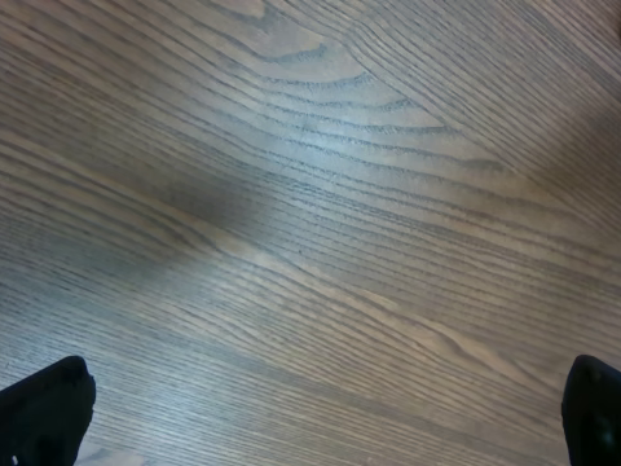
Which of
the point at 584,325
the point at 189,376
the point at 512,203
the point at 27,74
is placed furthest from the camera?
the point at 584,325

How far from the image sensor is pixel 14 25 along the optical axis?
0.653ft

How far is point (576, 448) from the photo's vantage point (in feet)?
0.296

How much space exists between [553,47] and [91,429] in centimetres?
38.8

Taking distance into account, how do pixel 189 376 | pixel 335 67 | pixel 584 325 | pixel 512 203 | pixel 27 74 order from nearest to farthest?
pixel 27 74
pixel 335 67
pixel 189 376
pixel 512 203
pixel 584 325

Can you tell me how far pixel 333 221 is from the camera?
10.53 inches

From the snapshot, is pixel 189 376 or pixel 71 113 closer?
pixel 71 113

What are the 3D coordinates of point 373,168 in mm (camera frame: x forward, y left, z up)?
(266, -39, 40)

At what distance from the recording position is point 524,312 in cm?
32.9

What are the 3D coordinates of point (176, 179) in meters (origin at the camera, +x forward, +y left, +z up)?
(0.236, 0.076, 0.030)

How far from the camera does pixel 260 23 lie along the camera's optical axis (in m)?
0.228

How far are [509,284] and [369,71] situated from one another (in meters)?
0.189

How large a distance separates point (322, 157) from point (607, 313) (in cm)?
28.5

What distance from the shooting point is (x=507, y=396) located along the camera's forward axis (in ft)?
1.138

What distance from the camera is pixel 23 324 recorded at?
0.232 meters

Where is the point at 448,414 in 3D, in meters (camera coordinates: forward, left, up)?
(0.334, -0.109, -0.145)

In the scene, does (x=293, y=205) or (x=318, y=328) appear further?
(x=318, y=328)

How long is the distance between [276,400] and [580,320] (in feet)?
0.842

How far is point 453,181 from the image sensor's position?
284 millimetres

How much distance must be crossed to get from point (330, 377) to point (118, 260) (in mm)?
162

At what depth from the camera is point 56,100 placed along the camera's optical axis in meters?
0.211

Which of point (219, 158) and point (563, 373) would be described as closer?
point (219, 158)
